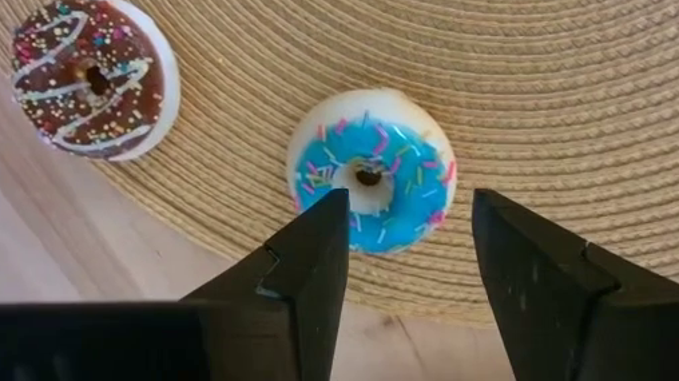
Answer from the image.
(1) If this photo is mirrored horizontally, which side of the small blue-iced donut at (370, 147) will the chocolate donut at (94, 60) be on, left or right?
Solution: right
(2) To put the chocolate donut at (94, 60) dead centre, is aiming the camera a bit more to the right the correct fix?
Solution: no
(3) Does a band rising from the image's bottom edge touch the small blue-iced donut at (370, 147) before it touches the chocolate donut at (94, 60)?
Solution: yes
